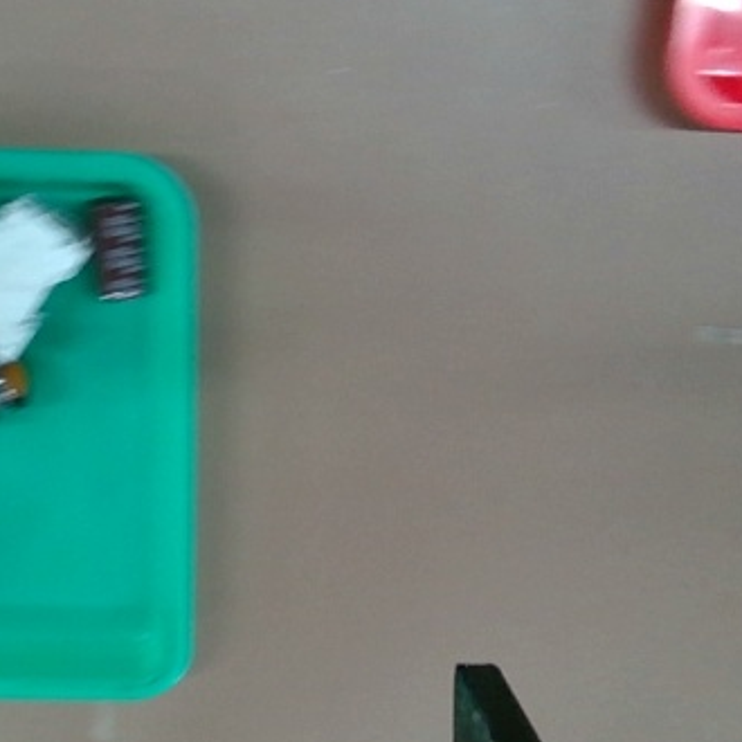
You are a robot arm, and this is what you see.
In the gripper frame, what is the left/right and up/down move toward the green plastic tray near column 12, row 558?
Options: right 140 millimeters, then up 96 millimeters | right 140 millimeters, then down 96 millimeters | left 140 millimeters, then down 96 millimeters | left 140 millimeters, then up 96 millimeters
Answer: left 140 millimeters, then down 96 millimeters
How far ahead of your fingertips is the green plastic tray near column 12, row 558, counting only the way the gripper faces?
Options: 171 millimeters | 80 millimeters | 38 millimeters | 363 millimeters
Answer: 363 millimeters
